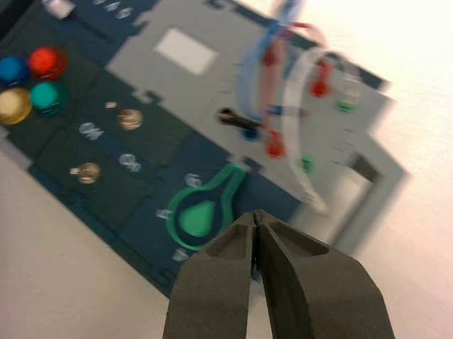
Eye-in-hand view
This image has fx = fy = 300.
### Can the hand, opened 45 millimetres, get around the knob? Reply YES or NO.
YES.

